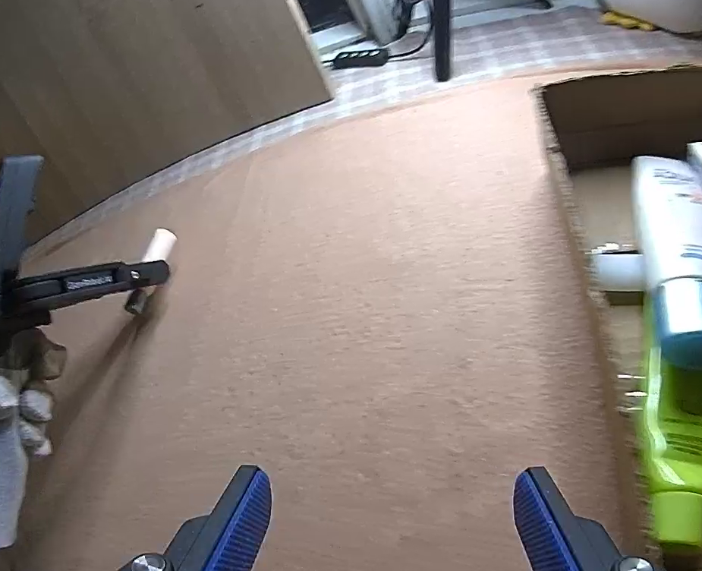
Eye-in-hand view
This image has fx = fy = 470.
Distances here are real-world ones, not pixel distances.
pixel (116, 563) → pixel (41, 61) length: 53.9 centimeters
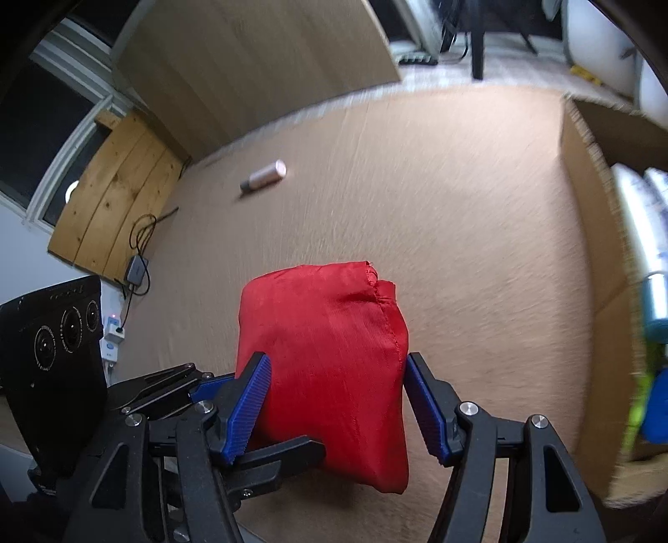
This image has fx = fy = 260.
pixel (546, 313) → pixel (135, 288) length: 70.5 centimeters
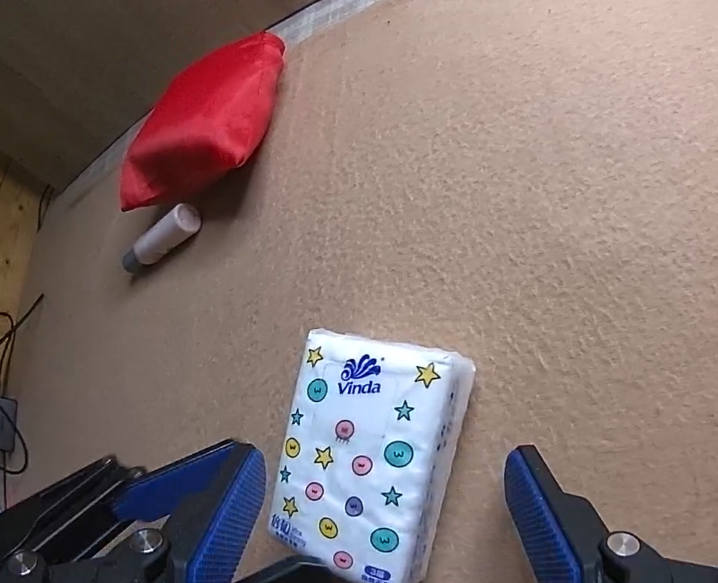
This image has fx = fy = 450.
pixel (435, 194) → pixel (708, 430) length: 12.6 centimeters
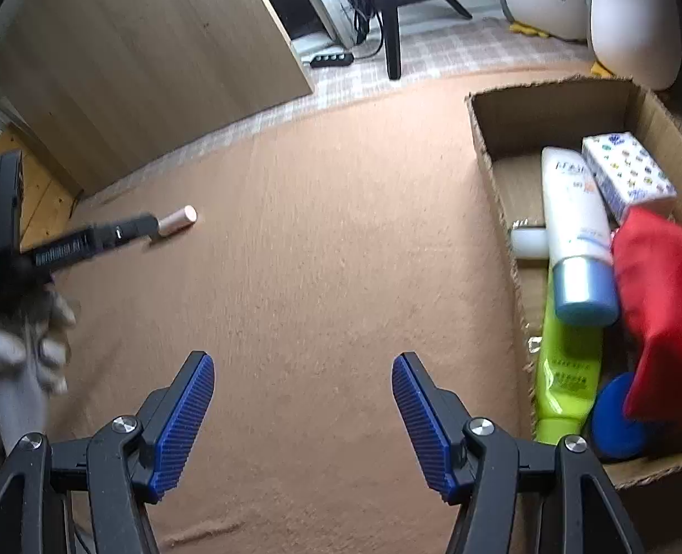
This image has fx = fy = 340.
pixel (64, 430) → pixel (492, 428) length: 50.5 centimeters
